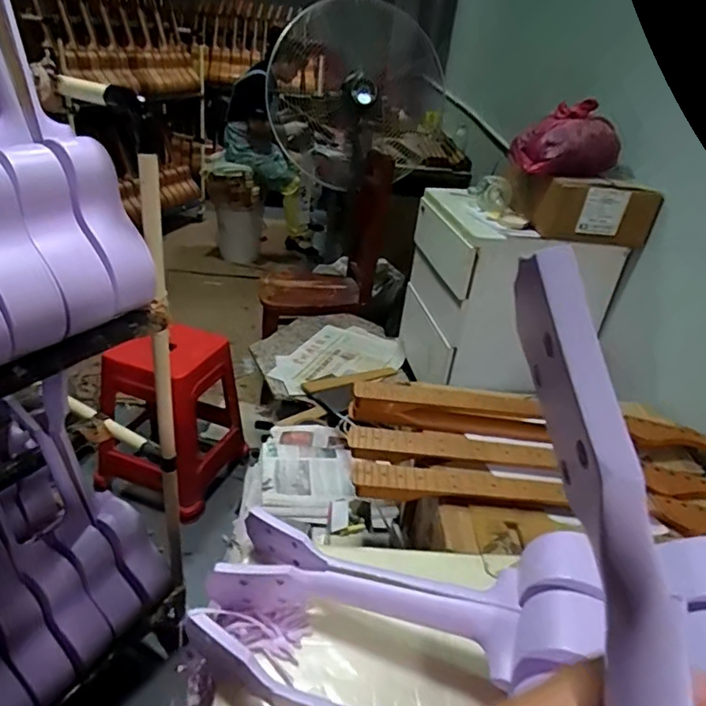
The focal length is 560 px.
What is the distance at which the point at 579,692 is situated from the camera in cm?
18.0

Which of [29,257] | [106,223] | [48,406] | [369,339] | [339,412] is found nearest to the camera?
[29,257]

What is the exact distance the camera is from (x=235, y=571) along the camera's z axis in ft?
2.007

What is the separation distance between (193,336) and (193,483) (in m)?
0.441

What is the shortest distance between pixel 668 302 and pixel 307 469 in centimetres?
87.3

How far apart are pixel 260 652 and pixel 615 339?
1111 millimetres

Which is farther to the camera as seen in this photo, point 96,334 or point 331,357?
point 331,357

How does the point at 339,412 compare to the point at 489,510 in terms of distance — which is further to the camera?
the point at 339,412

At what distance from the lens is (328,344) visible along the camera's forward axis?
174.4 cm

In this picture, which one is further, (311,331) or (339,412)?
(311,331)

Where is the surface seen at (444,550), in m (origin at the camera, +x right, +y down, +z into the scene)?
(0.125, 0.270, 0.762)

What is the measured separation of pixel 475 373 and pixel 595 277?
36.1 centimetres

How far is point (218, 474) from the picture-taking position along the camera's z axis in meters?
1.781

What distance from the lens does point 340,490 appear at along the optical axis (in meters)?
1.104

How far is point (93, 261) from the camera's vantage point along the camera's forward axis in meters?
0.758

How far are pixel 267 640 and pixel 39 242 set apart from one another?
56.8 centimetres

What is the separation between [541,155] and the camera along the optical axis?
3.859 ft

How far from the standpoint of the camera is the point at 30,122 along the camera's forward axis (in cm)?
79.1

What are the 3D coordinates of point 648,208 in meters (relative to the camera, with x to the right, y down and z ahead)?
(0.630, -0.308, 1.182)

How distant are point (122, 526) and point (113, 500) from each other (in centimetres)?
5.7

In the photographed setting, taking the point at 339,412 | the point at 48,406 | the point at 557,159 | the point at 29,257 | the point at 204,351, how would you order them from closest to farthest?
the point at 29,257 → the point at 48,406 → the point at 557,159 → the point at 339,412 → the point at 204,351

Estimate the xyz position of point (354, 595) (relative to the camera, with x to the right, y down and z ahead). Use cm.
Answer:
(0.1, 26.9, 61.7)

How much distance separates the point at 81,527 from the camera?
108.7 centimetres
